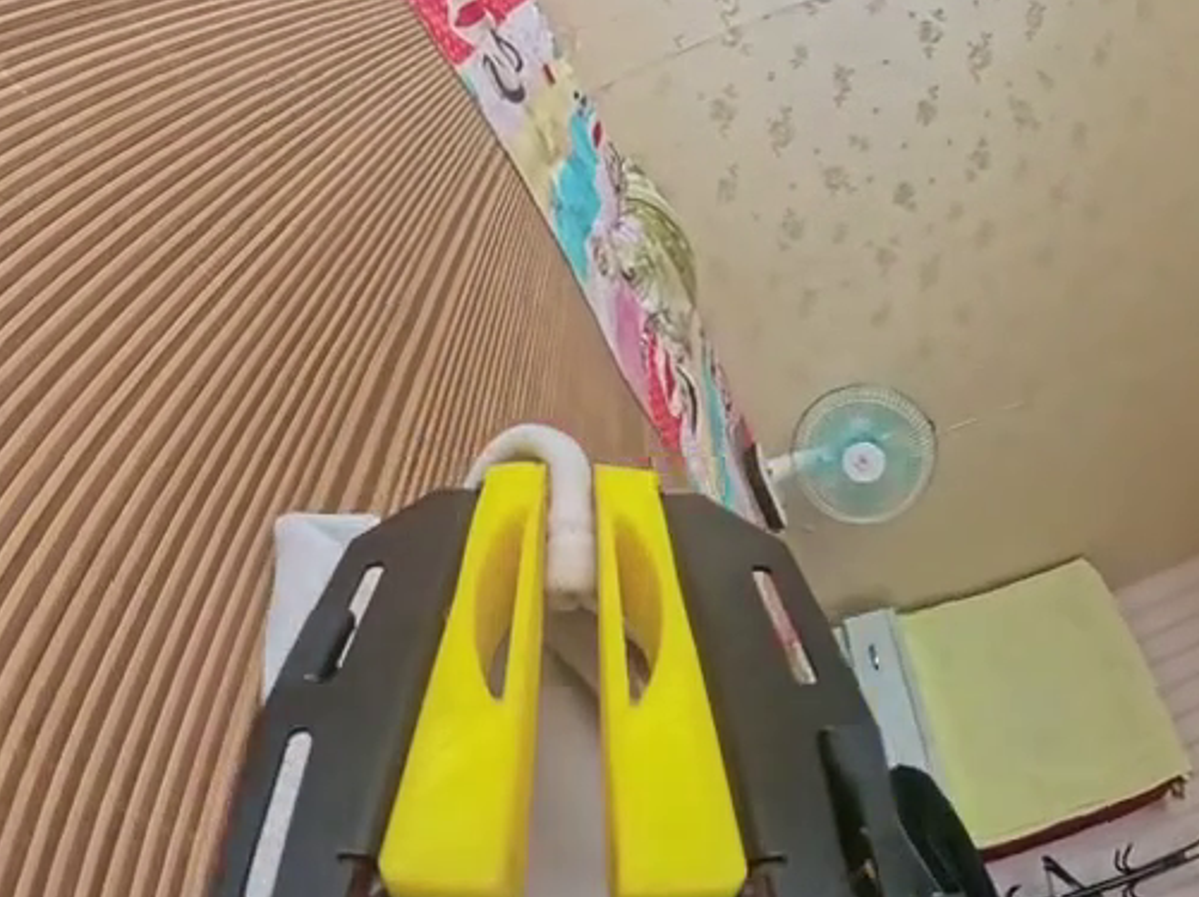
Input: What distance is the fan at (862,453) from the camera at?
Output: The camera is 1.739m from the fan at (862,453).
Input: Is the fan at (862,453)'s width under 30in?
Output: Yep.
